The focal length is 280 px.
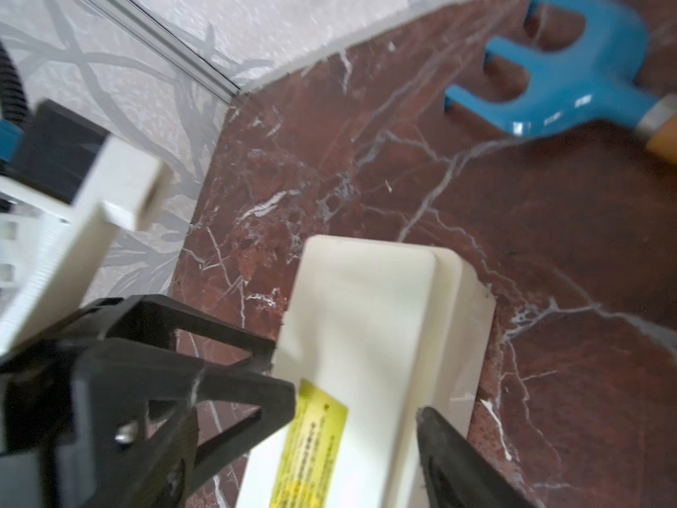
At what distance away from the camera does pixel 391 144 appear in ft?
0.849

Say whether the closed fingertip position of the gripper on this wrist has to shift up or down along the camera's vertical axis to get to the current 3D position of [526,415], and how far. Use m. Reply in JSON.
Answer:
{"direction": "down", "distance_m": 0.026}

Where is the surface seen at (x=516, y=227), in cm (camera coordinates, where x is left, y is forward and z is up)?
(-10.4, 18.5, 1.5)

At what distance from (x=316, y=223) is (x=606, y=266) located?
20.5 centimetres

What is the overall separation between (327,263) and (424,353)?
6.0cm

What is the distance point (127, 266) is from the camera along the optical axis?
0.485m

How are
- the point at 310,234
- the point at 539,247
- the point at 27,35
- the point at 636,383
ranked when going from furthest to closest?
the point at 27,35 → the point at 310,234 → the point at 539,247 → the point at 636,383

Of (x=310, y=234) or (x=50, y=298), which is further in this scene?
(x=310, y=234)

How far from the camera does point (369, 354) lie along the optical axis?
0.392 ft

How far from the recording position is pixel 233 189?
42.2 cm

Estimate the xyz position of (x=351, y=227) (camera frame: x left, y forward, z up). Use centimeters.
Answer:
(-1.0, 26.1, 2.3)

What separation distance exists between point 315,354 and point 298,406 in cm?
2.5

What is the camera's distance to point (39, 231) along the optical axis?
0.095 meters

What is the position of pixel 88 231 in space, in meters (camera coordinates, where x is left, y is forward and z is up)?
(0.095, 0.097, 0.008)

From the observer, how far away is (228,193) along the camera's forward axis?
1.403ft

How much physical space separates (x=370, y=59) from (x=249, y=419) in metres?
0.323

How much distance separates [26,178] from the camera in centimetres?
8.7

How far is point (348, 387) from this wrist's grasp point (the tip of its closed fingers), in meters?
0.031

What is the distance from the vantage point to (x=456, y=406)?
0.148 meters

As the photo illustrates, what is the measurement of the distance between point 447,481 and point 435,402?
38mm

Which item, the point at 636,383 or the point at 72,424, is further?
the point at 636,383

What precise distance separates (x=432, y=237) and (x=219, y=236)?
1.032 ft

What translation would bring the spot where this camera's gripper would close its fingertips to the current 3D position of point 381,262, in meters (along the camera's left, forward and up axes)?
(-0.030, 0.033, 0.048)

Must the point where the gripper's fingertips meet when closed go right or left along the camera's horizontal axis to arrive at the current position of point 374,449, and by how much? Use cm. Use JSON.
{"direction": "right", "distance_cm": 2.4}

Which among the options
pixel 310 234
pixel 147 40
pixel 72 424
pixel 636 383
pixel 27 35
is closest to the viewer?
pixel 72 424

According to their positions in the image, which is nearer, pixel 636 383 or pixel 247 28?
pixel 636 383

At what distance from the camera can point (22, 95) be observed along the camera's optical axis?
0.335ft
